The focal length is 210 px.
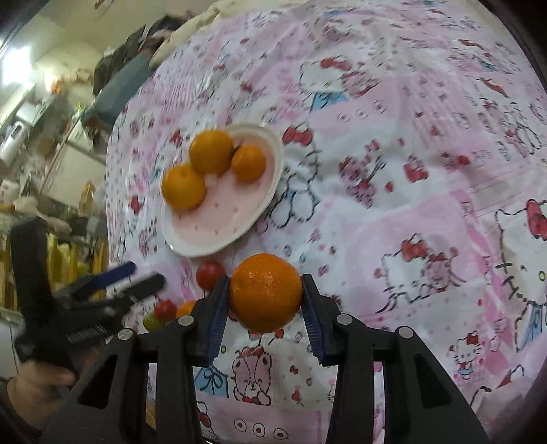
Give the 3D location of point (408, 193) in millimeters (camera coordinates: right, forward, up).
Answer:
(134, 162, 32)

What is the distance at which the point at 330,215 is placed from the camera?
0.189 metres

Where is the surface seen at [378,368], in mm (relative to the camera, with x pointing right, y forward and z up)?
(81, 108, -100)

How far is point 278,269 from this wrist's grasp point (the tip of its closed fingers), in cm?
3.1

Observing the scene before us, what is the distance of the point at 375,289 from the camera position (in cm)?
14.3

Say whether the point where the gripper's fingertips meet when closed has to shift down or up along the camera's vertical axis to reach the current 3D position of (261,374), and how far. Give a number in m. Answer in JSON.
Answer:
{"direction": "down", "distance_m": 0.101}

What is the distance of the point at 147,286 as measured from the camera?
0.159 meters

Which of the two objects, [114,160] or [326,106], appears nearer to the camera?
[326,106]

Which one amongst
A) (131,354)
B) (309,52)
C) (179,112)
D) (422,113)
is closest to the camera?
(131,354)

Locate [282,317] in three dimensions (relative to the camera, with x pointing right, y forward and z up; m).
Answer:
(0.008, 0.096, -0.044)

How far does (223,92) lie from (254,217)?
29.6 centimetres

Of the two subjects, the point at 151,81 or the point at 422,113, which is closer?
the point at 422,113

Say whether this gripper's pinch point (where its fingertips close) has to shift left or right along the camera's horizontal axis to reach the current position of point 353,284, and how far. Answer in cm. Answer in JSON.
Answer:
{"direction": "right", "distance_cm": 7.0}

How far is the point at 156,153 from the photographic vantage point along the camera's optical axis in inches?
15.37

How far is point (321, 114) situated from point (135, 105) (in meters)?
0.515

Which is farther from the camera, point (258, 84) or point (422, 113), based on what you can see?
point (258, 84)

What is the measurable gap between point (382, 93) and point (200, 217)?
284 mm

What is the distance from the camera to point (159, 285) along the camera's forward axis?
0.170 meters

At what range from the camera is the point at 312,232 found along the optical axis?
189 mm

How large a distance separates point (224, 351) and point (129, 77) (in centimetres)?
82.3

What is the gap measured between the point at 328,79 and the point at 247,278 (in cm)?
29.0

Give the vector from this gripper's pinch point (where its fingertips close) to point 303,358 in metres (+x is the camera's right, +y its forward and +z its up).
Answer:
(0.032, 0.023, -0.075)

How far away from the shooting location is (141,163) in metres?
0.395

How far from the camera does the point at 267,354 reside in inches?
6.76

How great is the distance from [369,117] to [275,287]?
203 mm

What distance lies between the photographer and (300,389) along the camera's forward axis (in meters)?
0.136

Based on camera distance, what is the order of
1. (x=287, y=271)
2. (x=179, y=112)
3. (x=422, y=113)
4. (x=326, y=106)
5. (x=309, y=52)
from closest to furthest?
(x=287, y=271) → (x=422, y=113) → (x=326, y=106) → (x=309, y=52) → (x=179, y=112)
